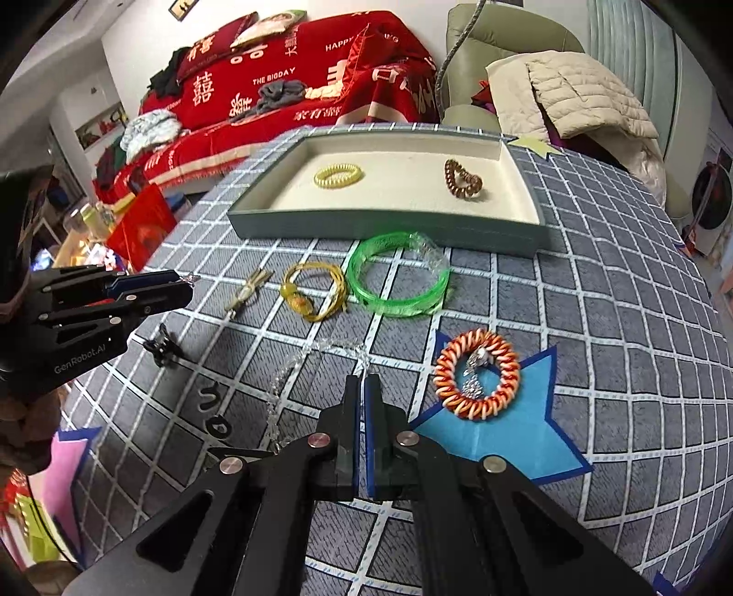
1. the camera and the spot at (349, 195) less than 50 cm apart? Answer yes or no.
yes
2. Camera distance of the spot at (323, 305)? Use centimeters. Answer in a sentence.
From the lens, the spot at (323, 305) is about 20.5 cm away.
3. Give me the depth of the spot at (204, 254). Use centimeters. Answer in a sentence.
The spot at (204, 254) has a depth from the camera of 27.2 cm.
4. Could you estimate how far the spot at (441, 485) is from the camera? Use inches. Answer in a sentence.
The z-distance from the camera to the spot at (441, 485) is 2.3 in.
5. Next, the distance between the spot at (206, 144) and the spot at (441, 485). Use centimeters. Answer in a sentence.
Measured in 3D, the distance from the spot at (206, 144) to the spot at (441, 485) is 163.2 cm.
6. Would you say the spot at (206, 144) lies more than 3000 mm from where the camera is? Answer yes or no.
no
